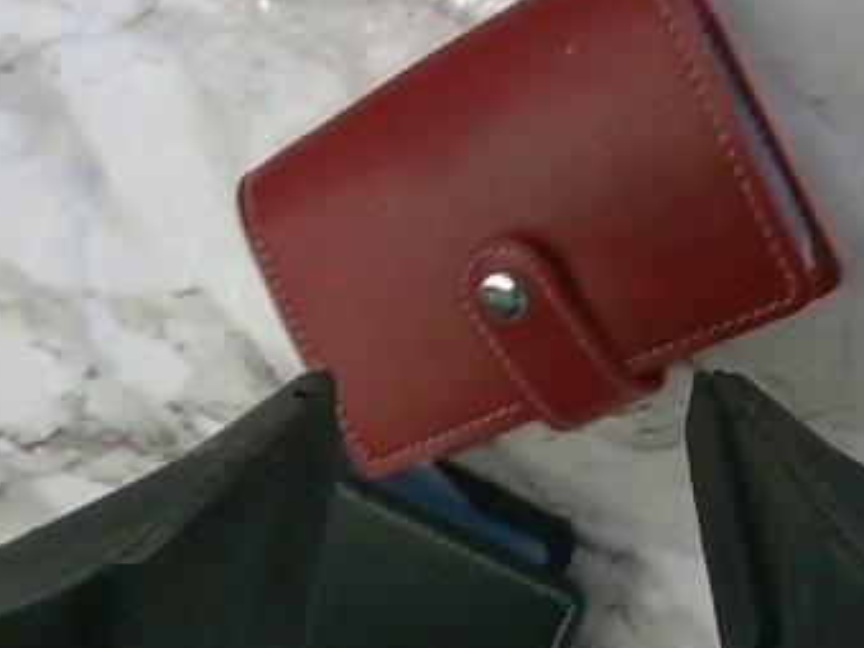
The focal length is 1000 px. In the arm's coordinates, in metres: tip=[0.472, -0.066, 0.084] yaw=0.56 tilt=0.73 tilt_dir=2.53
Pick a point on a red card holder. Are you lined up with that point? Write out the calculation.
Red card holder: pixel (559, 207)
Where the gripper would land if lowered straight down: (602, 325)
Offset right in the image ≈ -0.009 m
Offset up in the image ≈ 0.022 m
Image right, in the arm's axes = (cos(yaw), sin(yaw)) = (cos(0.56), sin(0.56)) = (0.847, 0.531)
Image up, in the arm's axes = (-sin(yaw), cos(yaw)) = (-0.531, 0.847)
Move = offset right × image right + offset up × image up = -0.009 × (0.847, 0.531) + 0.022 × (-0.531, 0.847) = (-0.019, 0.014) m
Target = tip + move = (0.472, -0.066) + (-0.019, 0.014) = (0.453, -0.052) m
Distance to move = √((-0.019)² + 0.014²) = 0.024 m
Lined up (within 0.02 m)? 0.024 ≥ 0.02, so no
